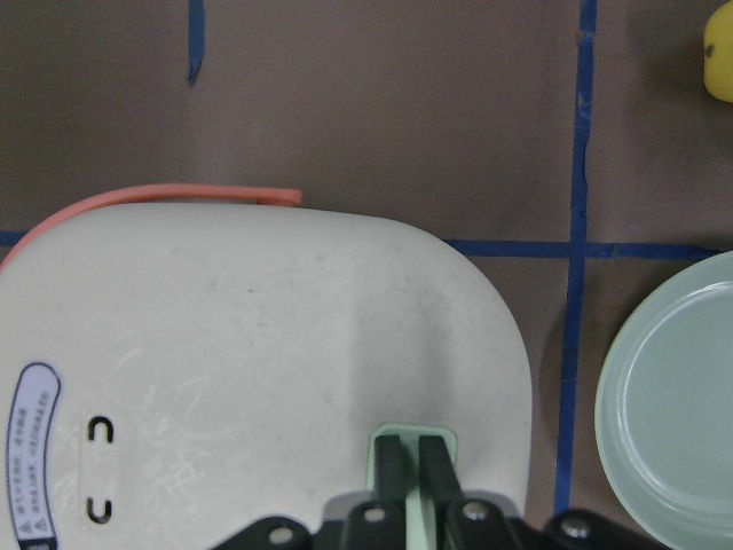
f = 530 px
tip-to-button at pixel (412,435) offset: right by 0.1 centimetres, up by 1.1 centimetres and back by 0.0 centimetres
